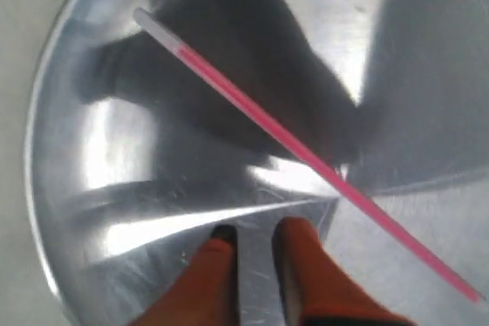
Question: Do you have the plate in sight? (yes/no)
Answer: yes

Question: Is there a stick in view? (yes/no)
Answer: yes

